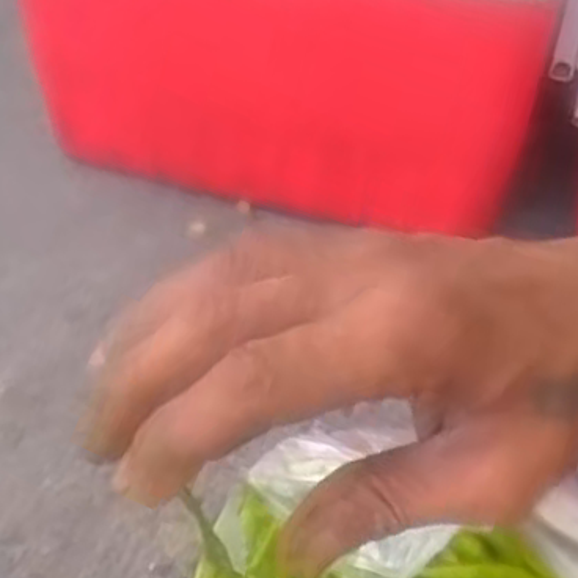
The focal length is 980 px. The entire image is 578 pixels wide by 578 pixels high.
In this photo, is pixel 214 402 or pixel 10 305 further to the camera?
pixel 10 305

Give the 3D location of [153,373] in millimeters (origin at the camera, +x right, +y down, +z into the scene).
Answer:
(-32, 20, 237)

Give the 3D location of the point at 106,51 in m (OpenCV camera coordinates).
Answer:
(-0.198, -0.259, 1.065)

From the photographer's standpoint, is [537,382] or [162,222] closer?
[537,382]

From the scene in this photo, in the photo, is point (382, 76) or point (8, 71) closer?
point (382, 76)

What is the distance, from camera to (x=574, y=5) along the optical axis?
0.97m

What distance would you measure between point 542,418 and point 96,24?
0.91 meters

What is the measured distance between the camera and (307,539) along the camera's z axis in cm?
23.9

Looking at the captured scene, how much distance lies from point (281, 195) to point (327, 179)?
5.8 cm

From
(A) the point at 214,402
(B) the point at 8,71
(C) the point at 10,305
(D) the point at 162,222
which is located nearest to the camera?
(A) the point at 214,402

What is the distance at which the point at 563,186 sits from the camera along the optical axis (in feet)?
3.76

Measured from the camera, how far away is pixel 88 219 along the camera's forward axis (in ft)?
3.63

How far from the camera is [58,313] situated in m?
1.02

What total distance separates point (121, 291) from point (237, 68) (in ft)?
0.90

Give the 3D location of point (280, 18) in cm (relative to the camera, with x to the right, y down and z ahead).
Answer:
(-0.9, -28.7, 103.1)

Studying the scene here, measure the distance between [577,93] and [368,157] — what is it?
0.25 metres

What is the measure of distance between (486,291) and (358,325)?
0.04 meters

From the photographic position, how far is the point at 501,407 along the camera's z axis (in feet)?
0.79

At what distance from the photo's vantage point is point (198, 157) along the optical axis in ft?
3.73

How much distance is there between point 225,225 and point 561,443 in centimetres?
92.3

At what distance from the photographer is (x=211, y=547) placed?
25.2cm

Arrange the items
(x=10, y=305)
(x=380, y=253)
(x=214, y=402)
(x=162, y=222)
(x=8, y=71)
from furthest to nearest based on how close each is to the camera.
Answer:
1. (x=8, y=71)
2. (x=162, y=222)
3. (x=10, y=305)
4. (x=380, y=253)
5. (x=214, y=402)

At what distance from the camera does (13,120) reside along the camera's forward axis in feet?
4.08
